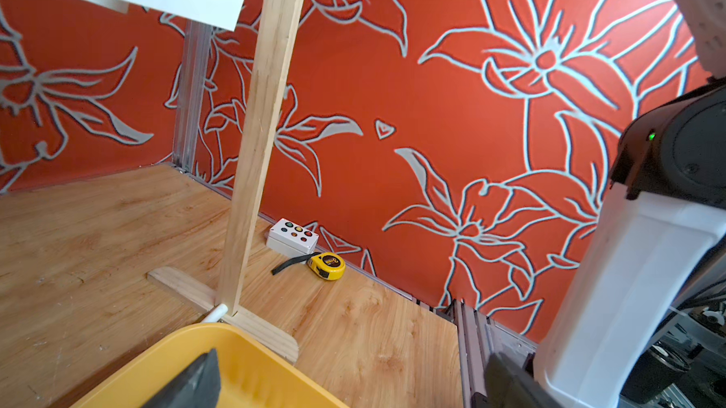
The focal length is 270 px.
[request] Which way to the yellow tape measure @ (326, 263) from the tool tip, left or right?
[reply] left
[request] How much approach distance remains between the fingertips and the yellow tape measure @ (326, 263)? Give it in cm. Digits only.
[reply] 34.0
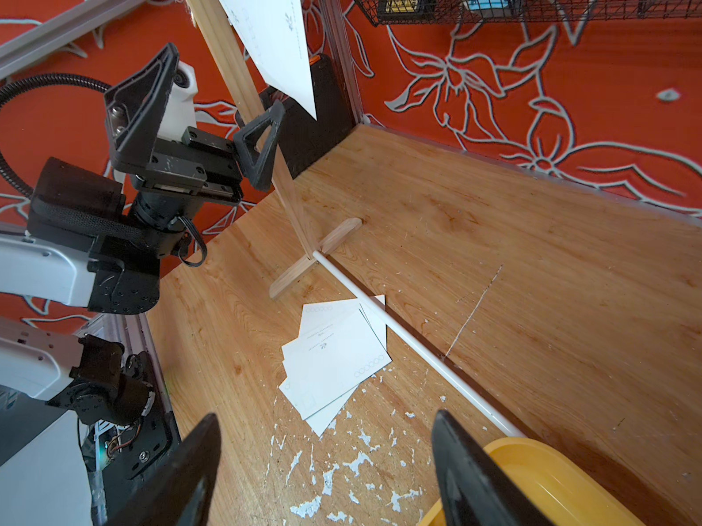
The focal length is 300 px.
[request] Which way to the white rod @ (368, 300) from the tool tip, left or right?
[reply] right
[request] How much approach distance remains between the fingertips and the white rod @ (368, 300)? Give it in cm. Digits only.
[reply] 32.5
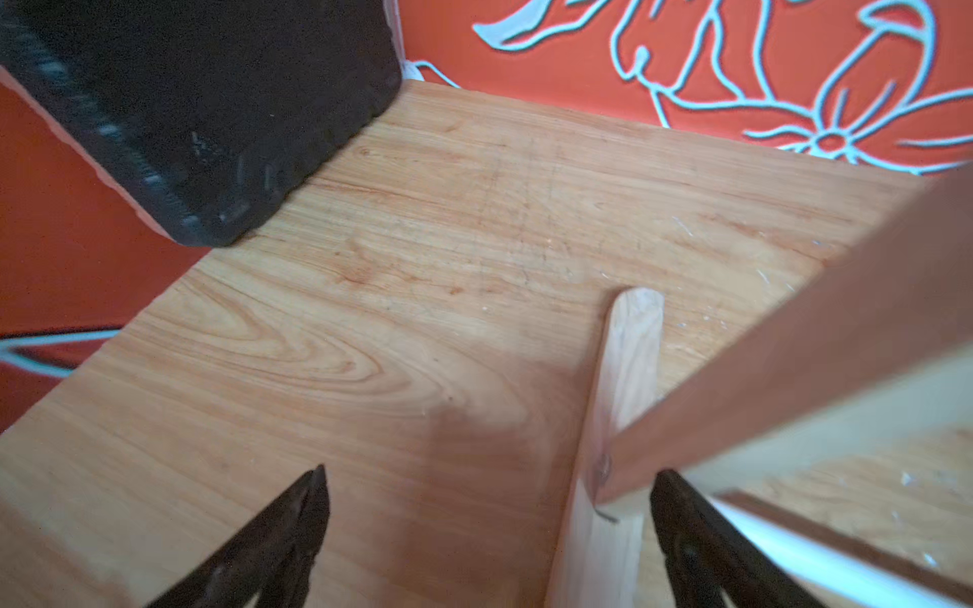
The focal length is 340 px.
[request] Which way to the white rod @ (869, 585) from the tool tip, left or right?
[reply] right
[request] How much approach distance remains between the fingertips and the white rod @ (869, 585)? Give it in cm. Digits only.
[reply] 0.9
